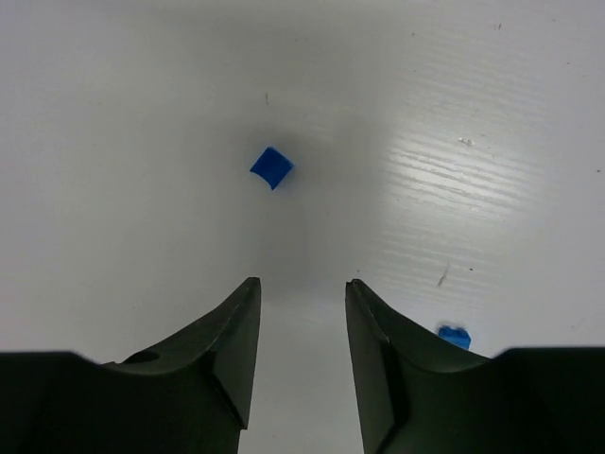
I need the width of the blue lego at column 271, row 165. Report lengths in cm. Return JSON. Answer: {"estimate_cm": 1.6}
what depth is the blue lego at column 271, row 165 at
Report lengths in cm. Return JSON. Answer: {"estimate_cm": 19.4}
